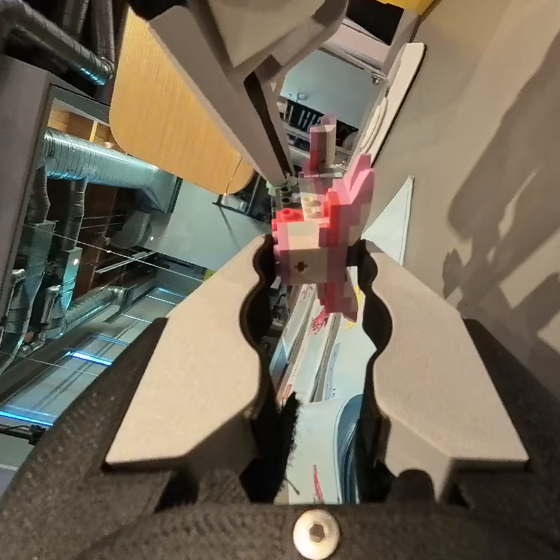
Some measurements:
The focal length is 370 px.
Distance of the spot at (415, 54) from the lens?
A) 0.864 m B) 0.441 m
-> B) 0.441 m
Distance of the spot at (321, 247) from the lens?
A) 0.120 m B) 0.080 m
-> A) 0.120 m
Distance of the spot at (35, 52) from the lens?
A) 1.499 m B) 0.756 m C) 2.973 m
-> C) 2.973 m
Distance of the spot at (452, 370) from the lens?
A) 0.043 m B) 0.076 m
-> B) 0.076 m
Distance of the spot at (1, 547) from the lens?
A) 0.057 m B) 0.114 m
-> A) 0.057 m
Distance of the spot at (50, 87) from the lens?
A) 1.258 m B) 2.697 m C) 5.784 m D) 0.587 m
-> B) 2.697 m
